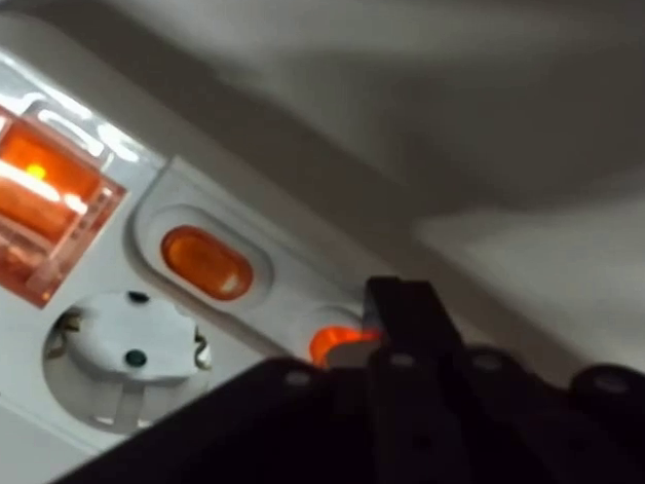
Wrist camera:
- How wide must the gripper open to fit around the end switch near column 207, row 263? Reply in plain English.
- Around 12 mm, I'd say.
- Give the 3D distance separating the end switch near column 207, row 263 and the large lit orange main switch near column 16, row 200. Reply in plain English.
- Roughly 43 mm in a straight line.
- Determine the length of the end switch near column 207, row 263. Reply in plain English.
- around 22 mm
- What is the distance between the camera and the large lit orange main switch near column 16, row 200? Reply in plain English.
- Roughly 159 mm.
